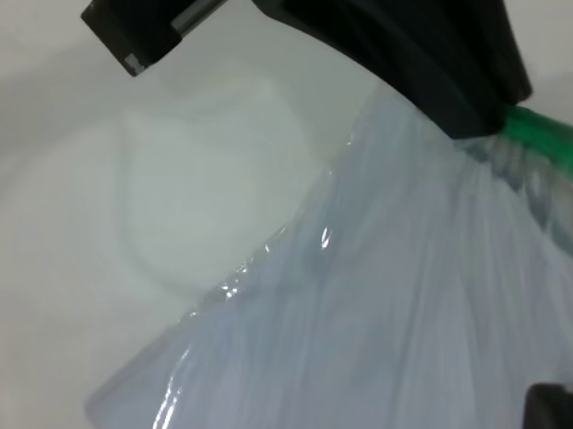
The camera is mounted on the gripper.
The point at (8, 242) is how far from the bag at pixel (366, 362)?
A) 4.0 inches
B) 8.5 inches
B)
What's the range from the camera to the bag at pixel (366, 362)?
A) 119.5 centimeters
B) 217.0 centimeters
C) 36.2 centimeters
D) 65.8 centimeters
C)
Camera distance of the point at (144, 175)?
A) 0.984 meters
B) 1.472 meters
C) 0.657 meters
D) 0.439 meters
D)
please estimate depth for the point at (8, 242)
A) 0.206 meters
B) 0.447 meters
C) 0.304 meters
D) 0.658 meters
B)
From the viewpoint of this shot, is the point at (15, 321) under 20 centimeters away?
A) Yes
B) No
B)
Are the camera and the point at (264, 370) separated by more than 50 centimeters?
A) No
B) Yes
A)
